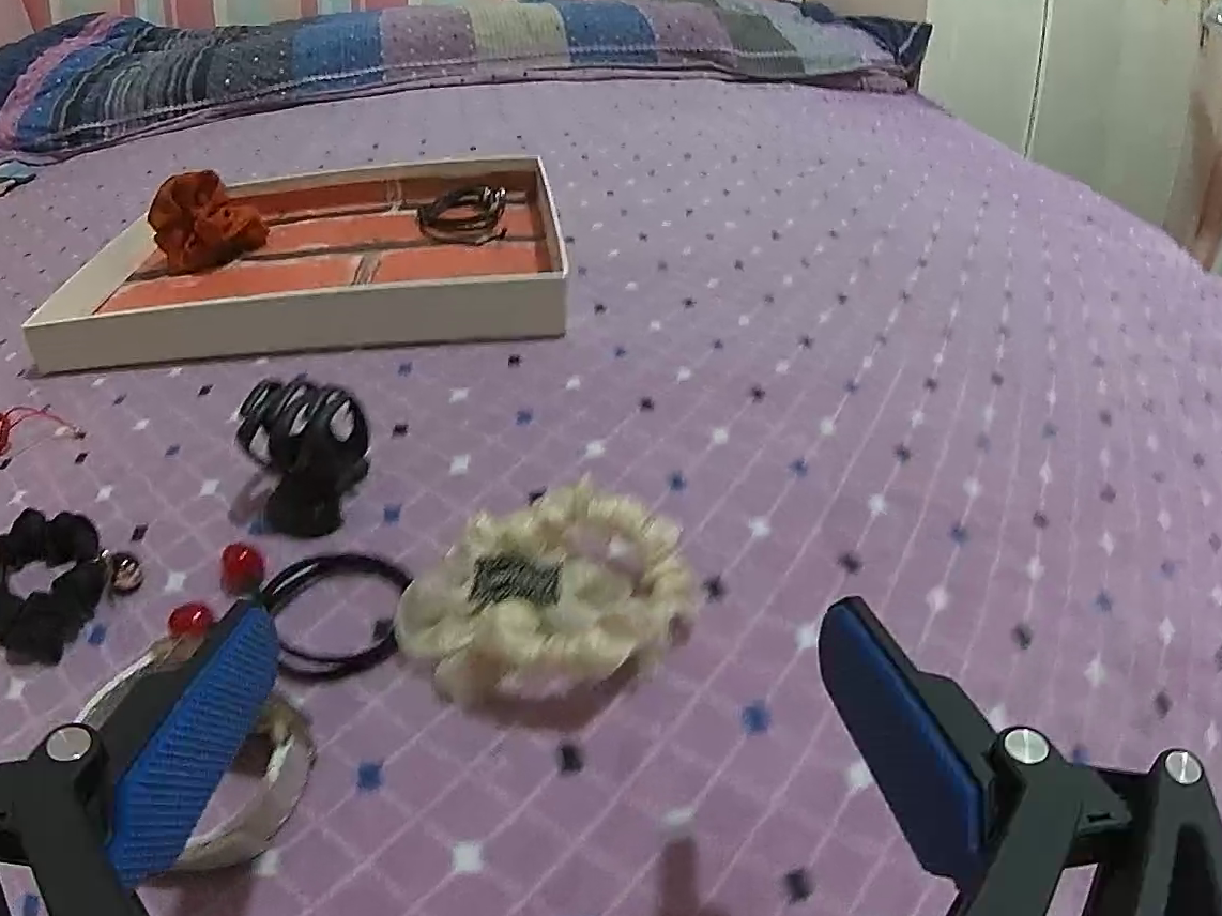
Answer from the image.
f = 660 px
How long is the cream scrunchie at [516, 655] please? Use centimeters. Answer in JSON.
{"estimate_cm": 8.9}
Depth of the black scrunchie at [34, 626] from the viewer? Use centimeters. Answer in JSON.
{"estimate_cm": 17.1}
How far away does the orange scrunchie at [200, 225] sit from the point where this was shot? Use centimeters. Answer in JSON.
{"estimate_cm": 41.5}
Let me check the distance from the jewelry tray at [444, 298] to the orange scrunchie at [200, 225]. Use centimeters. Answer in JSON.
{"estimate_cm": 22.7}
